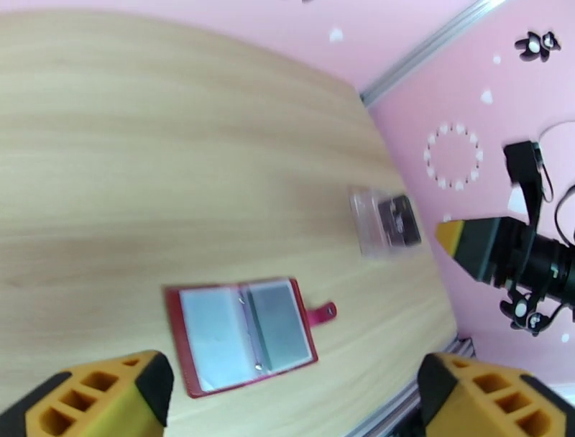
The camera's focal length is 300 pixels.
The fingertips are 8 inches off the tabletop.
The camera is 11 inches above the tabletop.
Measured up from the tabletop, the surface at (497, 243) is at 9 inches.
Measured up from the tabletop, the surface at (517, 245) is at 9 inches.
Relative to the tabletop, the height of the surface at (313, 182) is 0 inches.
